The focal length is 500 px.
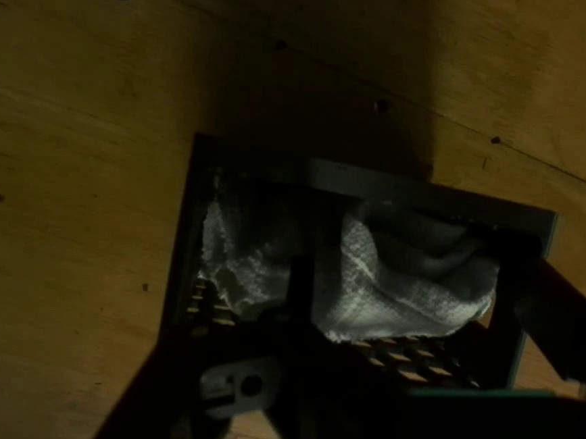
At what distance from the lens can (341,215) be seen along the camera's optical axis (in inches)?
7.49

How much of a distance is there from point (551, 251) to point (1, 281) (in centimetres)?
33.9

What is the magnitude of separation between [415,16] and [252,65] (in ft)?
0.333

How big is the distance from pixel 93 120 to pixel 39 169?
1.59 inches

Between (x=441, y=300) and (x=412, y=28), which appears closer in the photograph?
(x=441, y=300)

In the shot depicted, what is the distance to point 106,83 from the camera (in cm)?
28.2

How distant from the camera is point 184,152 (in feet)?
0.957

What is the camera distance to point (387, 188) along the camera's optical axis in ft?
0.569

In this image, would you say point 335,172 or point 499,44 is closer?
point 335,172

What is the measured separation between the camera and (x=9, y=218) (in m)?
0.289

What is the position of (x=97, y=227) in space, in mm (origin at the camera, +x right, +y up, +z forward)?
(-112, -4, 294)

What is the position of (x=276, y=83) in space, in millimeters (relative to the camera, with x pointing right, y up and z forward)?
(-10, 80, 290)

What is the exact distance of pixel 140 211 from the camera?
295mm

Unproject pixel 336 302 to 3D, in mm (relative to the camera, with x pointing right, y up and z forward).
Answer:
(16, -31, 182)

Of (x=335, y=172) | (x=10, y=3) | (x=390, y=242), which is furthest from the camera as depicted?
(x=10, y=3)

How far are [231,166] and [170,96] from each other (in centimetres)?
13.4

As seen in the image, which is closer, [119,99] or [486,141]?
[119,99]

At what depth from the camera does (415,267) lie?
19.5cm

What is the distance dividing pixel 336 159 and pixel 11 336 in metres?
0.215

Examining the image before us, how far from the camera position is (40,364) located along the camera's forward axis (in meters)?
0.304

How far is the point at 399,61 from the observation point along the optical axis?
29.4cm

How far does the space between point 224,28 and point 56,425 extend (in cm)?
25.5

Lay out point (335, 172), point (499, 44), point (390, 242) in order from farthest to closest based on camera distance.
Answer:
point (499, 44), point (390, 242), point (335, 172)
